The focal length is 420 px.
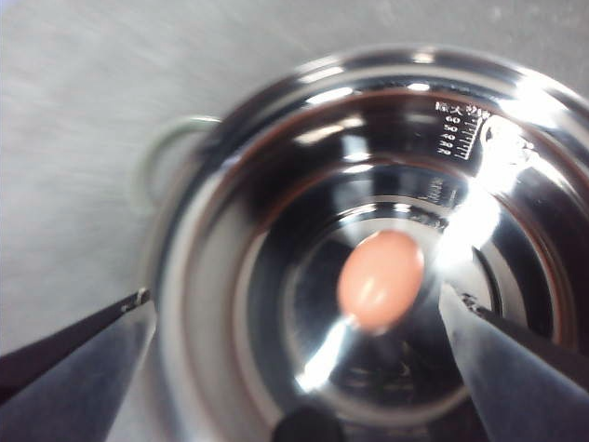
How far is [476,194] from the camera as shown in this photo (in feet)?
0.842

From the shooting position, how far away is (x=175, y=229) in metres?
0.220

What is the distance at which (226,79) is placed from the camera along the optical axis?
41.0cm

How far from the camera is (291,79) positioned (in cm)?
22.7

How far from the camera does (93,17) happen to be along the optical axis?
0.485 metres

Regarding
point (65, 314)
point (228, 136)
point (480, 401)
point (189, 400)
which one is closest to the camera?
point (480, 401)

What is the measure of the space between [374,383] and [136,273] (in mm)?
211

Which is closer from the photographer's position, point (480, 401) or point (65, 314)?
point (480, 401)

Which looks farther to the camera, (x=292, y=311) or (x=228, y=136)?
(x=292, y=311)

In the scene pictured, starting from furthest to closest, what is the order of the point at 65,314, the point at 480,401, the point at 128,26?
the point at 128,26 > the point at 65,314 > the point at 480,401

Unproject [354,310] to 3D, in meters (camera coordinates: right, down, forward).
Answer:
(0.033, 0.048, 0.226)

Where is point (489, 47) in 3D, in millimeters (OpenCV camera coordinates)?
(172, -152, 368)

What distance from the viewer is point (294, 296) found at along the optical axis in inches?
11.44

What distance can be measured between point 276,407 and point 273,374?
2.0 centimetres

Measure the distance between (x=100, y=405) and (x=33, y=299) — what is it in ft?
1.036

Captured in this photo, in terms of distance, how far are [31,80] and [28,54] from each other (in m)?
0.042

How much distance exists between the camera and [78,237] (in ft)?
1.237

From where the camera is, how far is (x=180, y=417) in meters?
0.184

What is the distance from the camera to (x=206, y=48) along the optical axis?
43.1 centimetres

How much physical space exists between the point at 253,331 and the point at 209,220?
7.8 cm

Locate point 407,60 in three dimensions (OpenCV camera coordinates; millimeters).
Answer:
(57, -82, 212)

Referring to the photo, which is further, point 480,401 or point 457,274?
point 457,274

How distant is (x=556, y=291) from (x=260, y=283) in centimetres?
17.1
